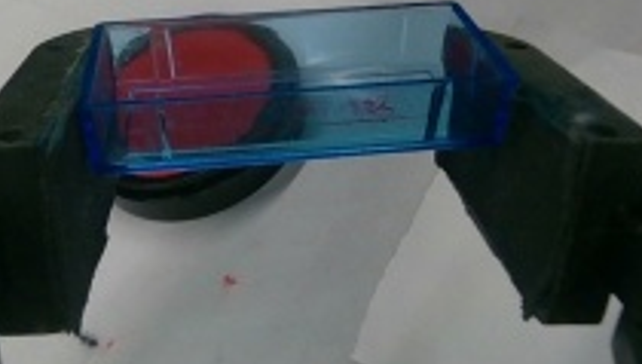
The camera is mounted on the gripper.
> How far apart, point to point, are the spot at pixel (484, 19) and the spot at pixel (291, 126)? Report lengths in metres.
0.136 metres
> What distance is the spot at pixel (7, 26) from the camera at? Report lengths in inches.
9.8 inches
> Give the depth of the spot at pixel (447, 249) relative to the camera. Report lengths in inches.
6.5 inches
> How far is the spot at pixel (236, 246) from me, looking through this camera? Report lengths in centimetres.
17.5 centimetres
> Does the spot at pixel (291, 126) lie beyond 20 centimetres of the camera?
No
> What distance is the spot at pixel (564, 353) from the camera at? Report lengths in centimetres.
14.7 centimetres
